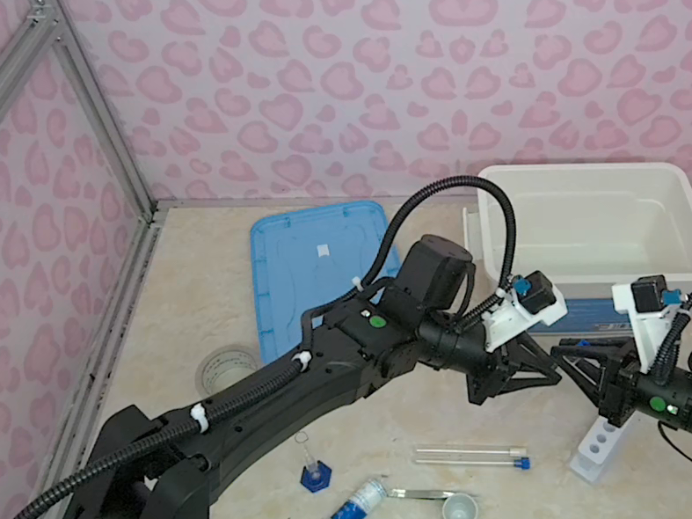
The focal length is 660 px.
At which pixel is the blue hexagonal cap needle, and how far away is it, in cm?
(314, 476), 88.9 cm
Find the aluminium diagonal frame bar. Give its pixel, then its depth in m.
(15, 69), 0.840 m
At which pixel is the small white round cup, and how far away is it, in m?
(460, 511), 0.855 m
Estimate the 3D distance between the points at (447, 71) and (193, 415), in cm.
75.4
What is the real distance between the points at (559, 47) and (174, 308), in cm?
74.8
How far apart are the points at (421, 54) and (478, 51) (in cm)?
9.0
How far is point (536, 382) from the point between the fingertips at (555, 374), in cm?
2.7
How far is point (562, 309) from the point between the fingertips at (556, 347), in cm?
8.0
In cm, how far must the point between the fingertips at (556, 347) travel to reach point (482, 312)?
13.0
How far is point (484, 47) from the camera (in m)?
1.036
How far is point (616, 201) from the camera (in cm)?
107.4
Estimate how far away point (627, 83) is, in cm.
107.8
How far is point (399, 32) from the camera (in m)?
1.012
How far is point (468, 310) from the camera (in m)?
0.652
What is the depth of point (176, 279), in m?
1.124
